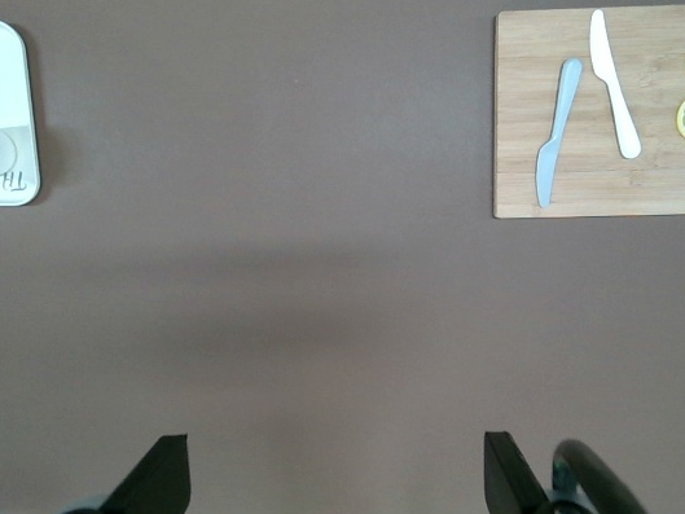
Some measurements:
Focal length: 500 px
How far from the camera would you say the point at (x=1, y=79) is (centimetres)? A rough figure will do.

63

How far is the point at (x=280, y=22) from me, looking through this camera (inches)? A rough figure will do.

24

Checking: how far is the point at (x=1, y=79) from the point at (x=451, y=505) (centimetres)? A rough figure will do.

80

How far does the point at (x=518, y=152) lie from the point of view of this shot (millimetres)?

590

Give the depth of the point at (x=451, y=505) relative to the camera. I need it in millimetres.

679

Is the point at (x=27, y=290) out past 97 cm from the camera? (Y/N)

N

